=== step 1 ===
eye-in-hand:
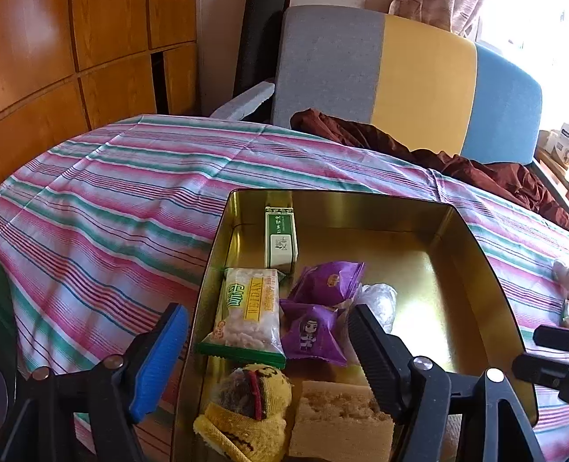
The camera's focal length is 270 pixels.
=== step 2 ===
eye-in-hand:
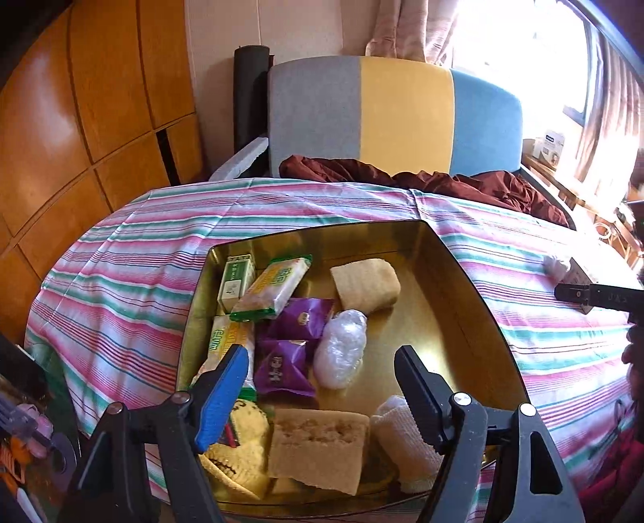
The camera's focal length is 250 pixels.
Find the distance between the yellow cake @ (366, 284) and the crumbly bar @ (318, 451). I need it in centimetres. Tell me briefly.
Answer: Straight line: 16.0 centimeters.
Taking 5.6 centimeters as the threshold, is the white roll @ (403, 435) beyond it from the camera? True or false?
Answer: true
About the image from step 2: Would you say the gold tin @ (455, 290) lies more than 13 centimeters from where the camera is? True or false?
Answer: true
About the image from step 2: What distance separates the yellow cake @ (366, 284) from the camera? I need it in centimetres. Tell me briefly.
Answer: Looks like 24.2 centimeters.
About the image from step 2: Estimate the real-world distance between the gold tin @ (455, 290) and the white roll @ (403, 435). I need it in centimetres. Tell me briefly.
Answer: Approximately 17.2 centimeters.
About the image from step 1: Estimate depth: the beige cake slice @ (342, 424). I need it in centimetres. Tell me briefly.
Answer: Estimated at 13.4 centimeters.
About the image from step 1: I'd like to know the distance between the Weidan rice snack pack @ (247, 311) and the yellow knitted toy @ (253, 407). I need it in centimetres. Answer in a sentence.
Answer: The distance is about 7.4 centimeters.
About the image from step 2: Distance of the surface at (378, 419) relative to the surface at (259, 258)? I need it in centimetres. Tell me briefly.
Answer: approx 22.6 centimeters
